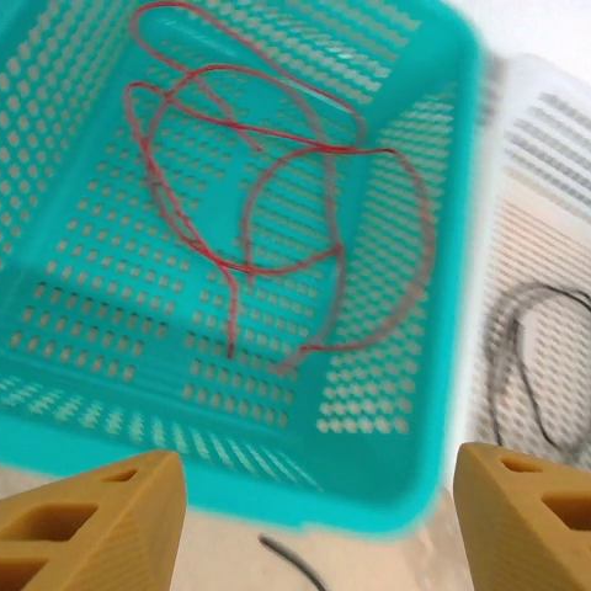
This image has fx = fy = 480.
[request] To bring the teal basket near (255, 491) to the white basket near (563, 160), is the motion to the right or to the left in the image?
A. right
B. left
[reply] A
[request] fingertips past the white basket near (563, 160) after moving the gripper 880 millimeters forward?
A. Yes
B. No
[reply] A
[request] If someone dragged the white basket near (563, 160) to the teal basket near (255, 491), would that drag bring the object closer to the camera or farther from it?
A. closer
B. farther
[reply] A
